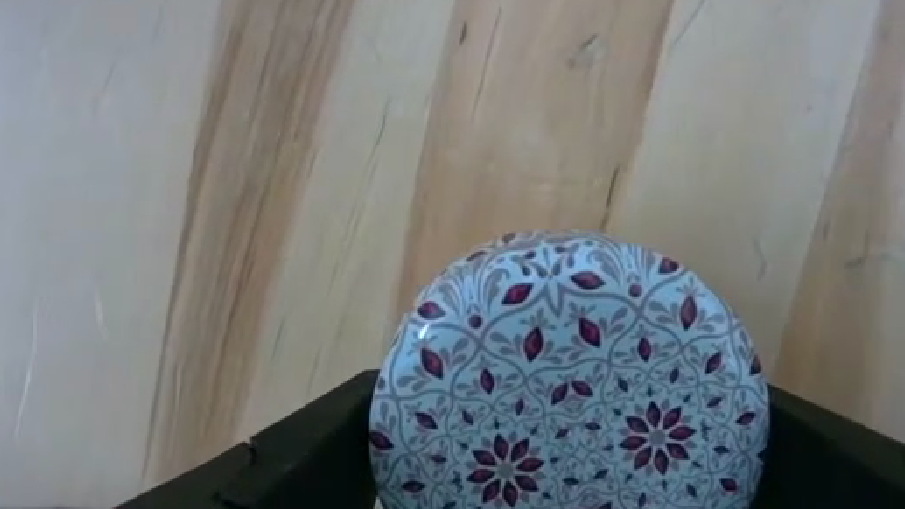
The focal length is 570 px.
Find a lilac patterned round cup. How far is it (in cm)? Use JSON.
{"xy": [568, 424], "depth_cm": 8.2}
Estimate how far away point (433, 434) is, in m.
0.083
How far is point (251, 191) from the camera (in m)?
0.113
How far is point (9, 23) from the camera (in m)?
0.105
